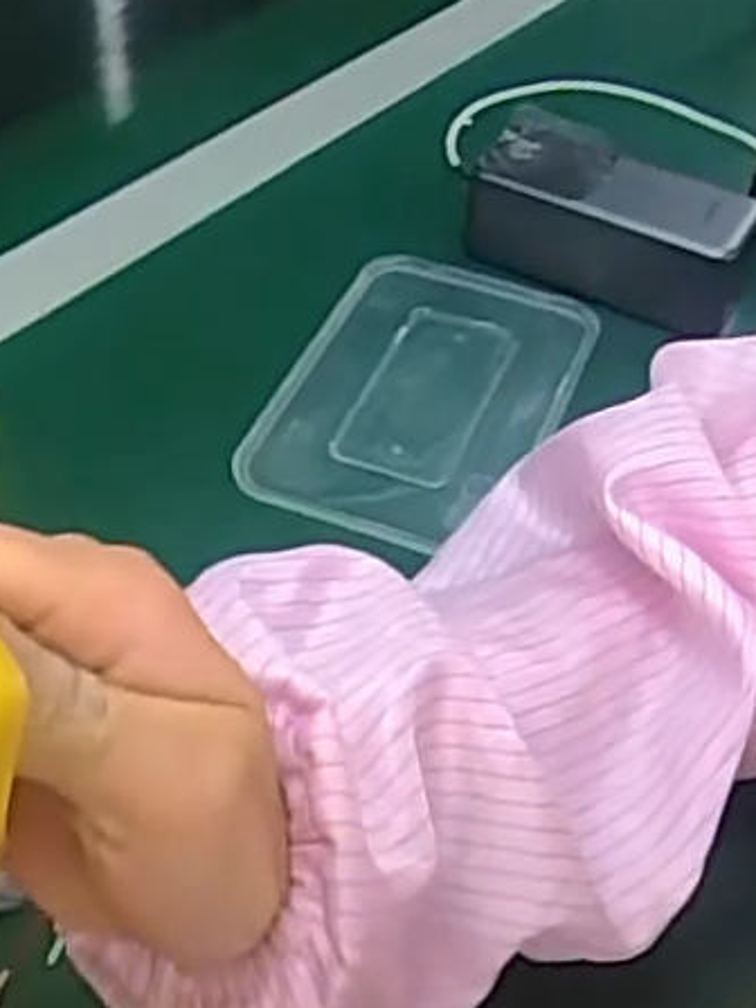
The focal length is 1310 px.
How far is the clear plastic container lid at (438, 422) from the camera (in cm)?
56.9
